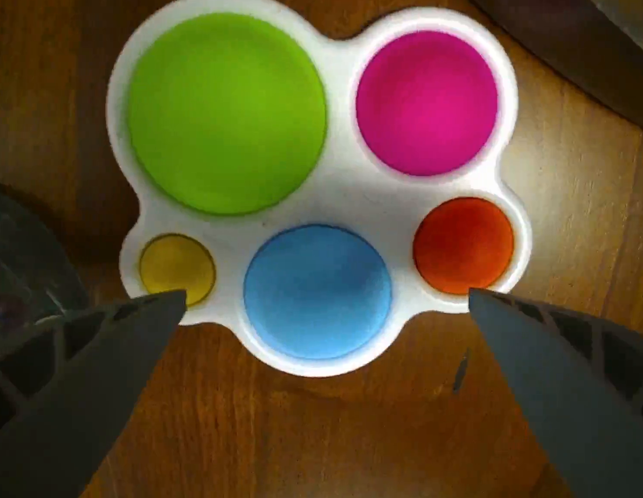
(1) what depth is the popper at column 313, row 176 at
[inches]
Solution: Around 5.0in.
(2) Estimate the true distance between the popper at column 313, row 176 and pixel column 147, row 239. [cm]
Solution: I'd say 5.7cm.
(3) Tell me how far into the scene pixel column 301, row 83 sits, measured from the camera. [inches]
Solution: Close to 4.6in.
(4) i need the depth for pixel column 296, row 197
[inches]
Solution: 5.1in or so.
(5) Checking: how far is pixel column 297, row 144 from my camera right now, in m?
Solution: Close to 0.123m.
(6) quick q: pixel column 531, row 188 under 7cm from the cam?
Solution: no
